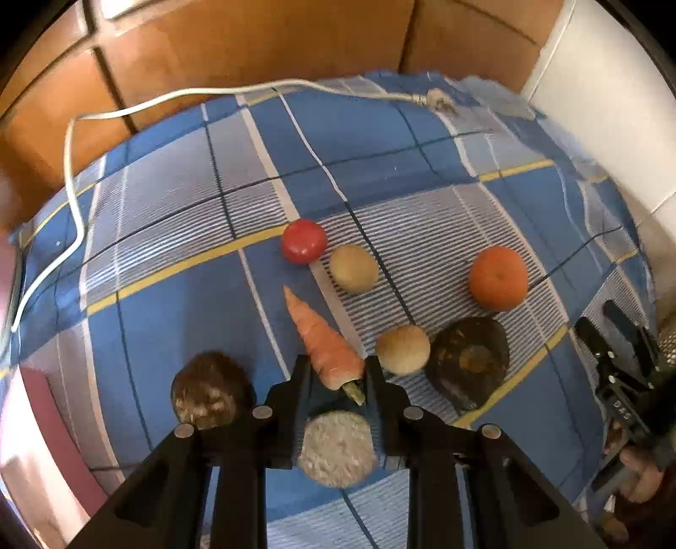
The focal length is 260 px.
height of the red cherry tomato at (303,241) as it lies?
0.7in
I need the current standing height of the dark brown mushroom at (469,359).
1.1in
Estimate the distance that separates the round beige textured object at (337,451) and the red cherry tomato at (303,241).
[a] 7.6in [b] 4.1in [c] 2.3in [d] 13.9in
b
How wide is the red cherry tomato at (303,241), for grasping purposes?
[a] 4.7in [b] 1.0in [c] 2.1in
b
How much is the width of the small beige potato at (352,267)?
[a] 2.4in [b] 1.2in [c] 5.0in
b
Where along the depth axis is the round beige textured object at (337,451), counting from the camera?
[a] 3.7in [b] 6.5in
a
